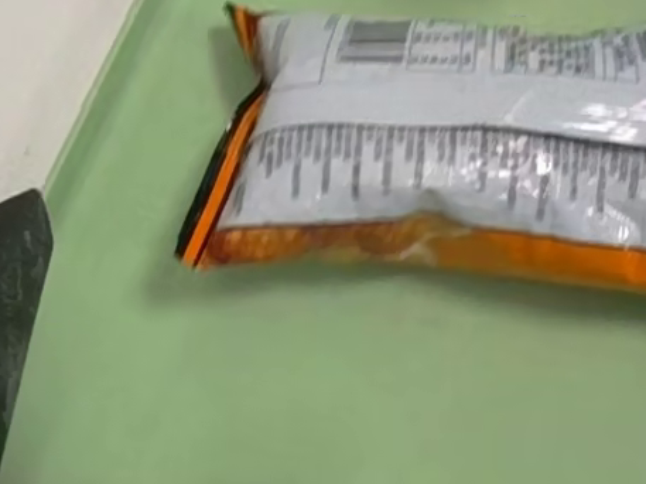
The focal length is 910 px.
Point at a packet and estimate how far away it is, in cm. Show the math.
Position in the image: (438, 143)
Edge pixels: (549, 280), (553, 35)
Apparent size = √((553 - 549)² + (280 - 35)²) = 245 px
True size ≈ 7.2 cm
Depth = focal length × true size / apparent size = 910 × 7.2 / 245 = 26.7 cm
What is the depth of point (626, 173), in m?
0.258
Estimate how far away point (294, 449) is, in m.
0.308
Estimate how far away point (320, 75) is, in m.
0.275
